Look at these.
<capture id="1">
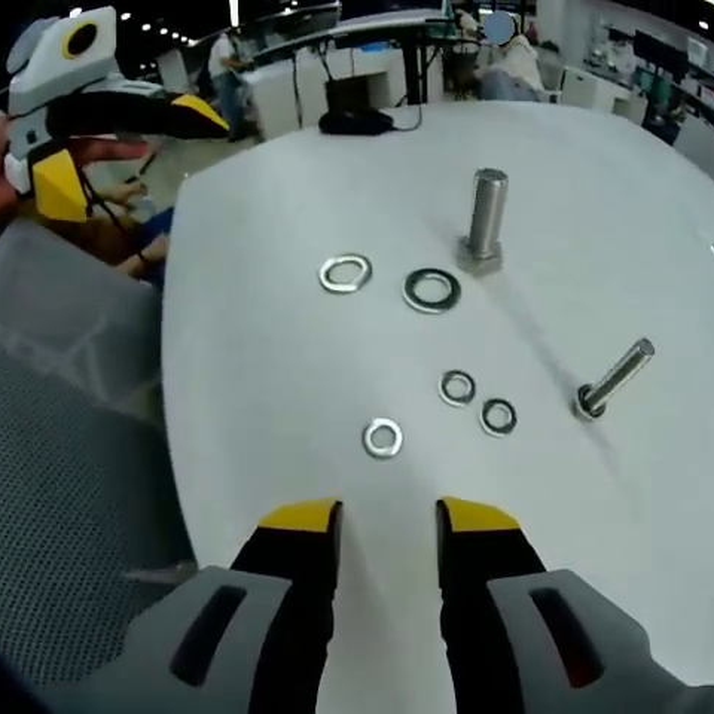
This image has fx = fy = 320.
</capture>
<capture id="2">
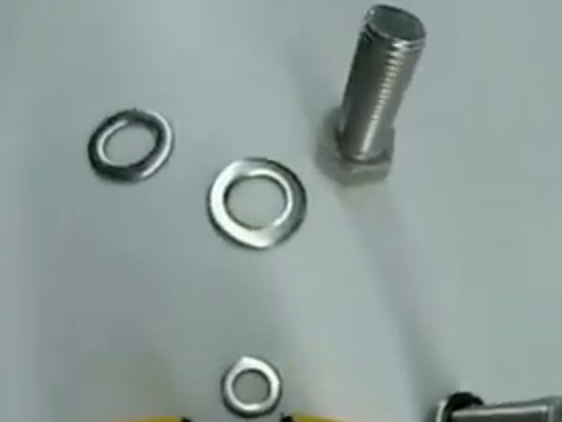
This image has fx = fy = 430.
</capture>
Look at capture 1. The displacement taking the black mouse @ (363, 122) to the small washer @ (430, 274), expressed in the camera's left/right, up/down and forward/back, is 52 mm right, 261 mm down and 135 mm back.
